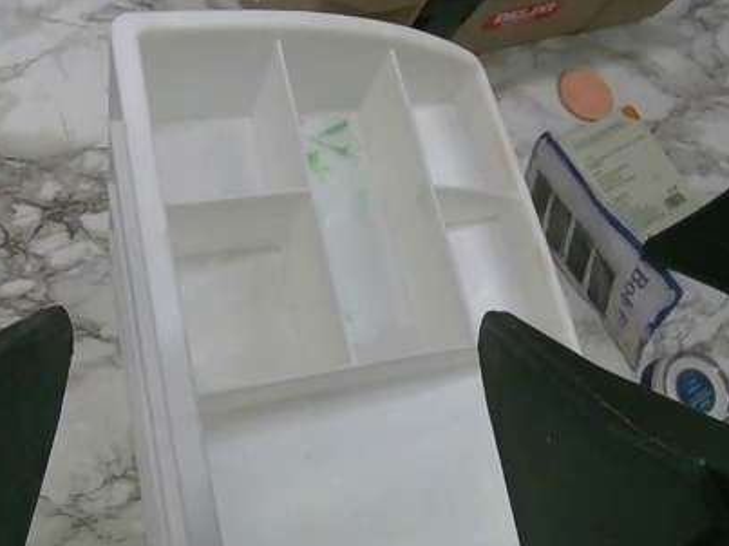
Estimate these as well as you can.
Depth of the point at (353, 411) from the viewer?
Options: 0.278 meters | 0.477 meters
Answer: 0.278 meters
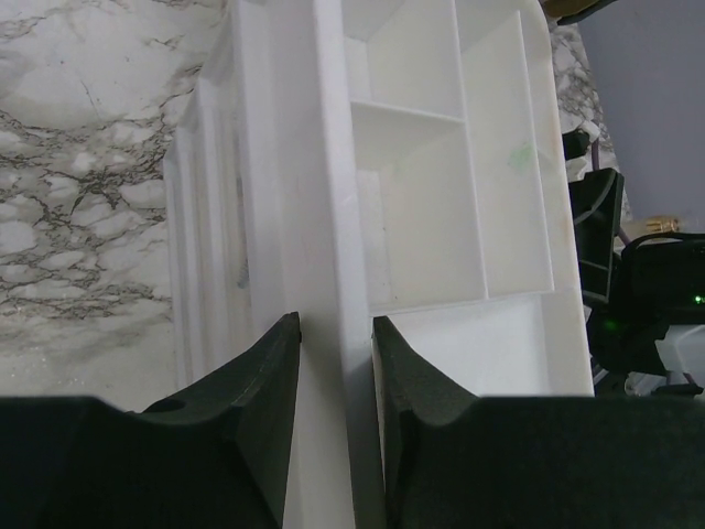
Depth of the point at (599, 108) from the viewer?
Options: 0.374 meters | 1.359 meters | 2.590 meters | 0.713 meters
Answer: 0.713 meters
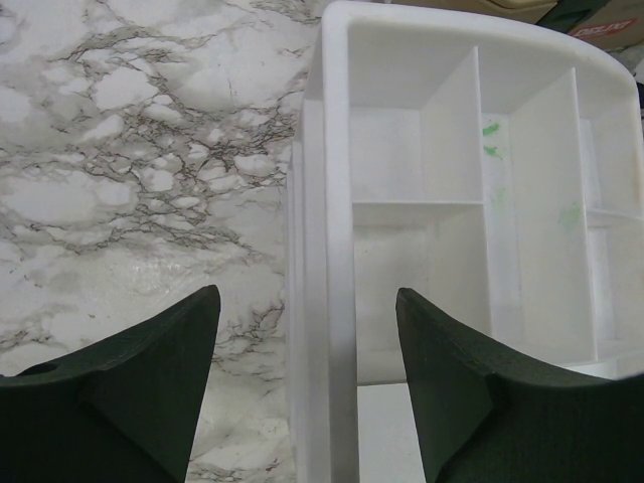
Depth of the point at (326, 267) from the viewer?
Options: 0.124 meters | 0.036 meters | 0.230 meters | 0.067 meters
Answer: 0.124 meters
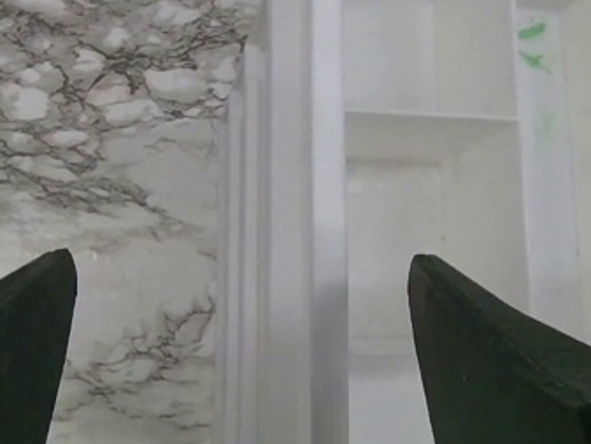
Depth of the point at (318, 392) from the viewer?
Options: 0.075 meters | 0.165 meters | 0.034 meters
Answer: 0.165 meters
